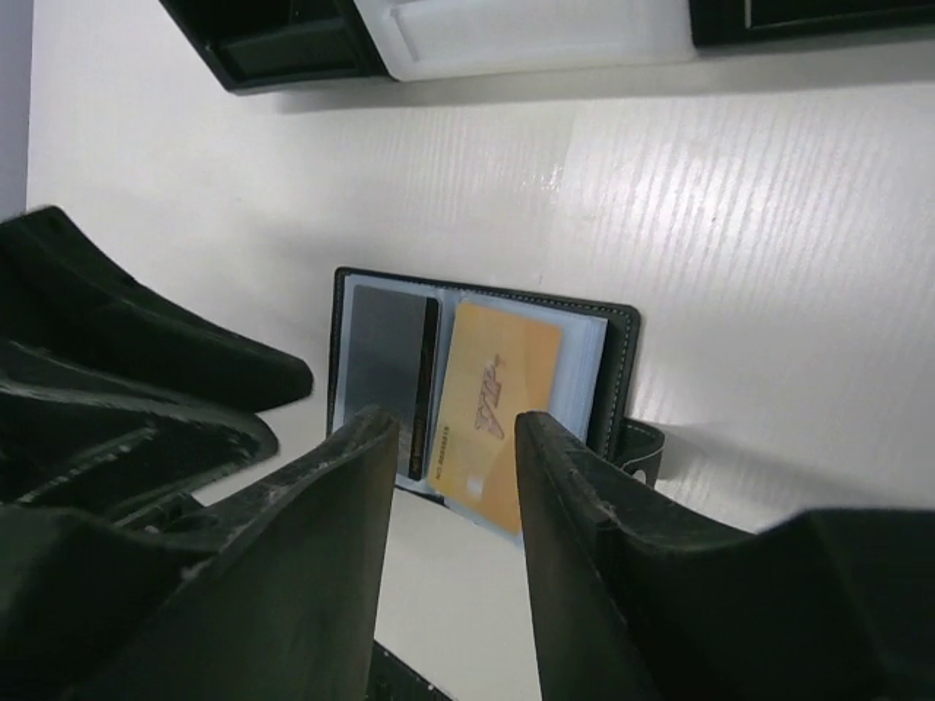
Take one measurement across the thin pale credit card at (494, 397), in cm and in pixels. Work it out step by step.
Actual span ≈ 8.7 cm
Endpoints: (473, 509), (511, 314)
Apparent span = sqrt((511 - 473)^2 + (509 - 314)^2) = 199 px
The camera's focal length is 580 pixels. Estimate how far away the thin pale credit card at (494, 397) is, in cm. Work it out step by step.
Depth = focal length * actual span / apparent span = 580 * 8.7 / 199 = 25.4 cm
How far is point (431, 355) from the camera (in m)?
0.259
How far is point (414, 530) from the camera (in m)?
0.284
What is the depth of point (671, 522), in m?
0.072
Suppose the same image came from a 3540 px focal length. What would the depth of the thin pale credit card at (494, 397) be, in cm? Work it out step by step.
Depth = focal length * actual span / apparent span = 3540 * 8.7 / 199 = 154.8 cm
